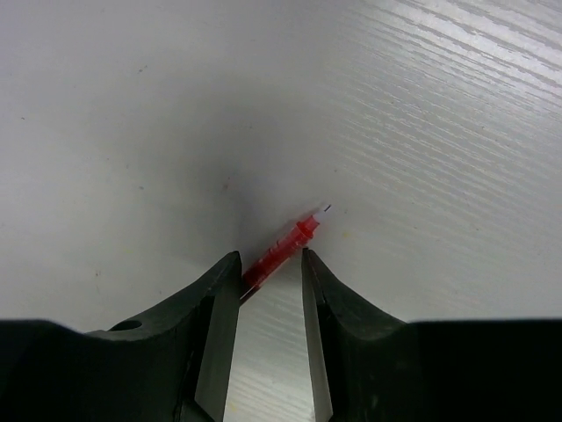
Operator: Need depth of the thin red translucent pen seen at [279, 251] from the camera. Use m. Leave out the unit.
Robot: 0.148
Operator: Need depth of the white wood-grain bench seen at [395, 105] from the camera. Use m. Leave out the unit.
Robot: 0.125
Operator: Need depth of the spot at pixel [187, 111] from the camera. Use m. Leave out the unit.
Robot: 0.137
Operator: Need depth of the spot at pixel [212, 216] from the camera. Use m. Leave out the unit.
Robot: 0.151
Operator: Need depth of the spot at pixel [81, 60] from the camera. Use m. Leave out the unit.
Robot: 0.137
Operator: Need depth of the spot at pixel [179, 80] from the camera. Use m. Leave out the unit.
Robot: 0.134
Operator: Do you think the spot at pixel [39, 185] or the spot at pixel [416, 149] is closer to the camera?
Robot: spot at pixel [416, 149]
